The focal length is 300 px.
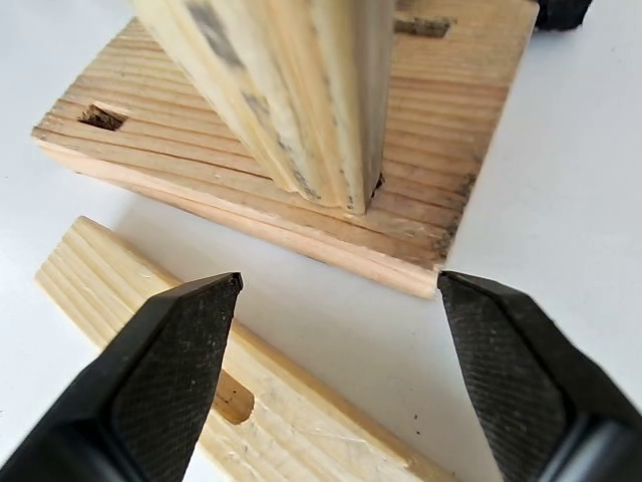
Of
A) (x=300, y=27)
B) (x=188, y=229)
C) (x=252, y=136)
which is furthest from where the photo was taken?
(x=188, y=229)

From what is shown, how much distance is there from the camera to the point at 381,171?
0.118 m

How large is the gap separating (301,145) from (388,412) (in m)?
0.094

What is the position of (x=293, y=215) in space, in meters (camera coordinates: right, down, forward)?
(-0.014, -0.018, 0.119)

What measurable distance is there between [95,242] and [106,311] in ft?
0.122

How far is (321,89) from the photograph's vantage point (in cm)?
6.3

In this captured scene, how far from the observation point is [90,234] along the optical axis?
5.71 inches

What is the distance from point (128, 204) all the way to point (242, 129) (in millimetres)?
134

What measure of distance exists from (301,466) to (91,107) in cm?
22.1

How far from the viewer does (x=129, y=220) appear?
0.177 meters

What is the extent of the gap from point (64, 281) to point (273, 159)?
0.118 metres

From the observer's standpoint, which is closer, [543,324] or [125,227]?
[543,324]

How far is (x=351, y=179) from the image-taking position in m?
0.091

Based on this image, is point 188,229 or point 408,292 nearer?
point 408,292

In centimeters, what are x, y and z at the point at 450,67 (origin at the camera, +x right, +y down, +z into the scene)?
(5.3, -8.5, 13.4)

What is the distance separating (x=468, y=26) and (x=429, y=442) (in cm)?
17.9

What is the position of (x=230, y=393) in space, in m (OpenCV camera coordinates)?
(-0.038, 0.050, 0.114)

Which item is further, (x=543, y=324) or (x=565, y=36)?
(x=565, y=36)

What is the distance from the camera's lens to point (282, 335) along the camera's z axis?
5.00 inches

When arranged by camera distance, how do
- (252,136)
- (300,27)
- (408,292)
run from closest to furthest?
(300,27)
(252,136)
(408,292)

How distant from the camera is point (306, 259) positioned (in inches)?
5.50

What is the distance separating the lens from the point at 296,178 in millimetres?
105

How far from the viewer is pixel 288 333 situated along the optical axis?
0.416 feet
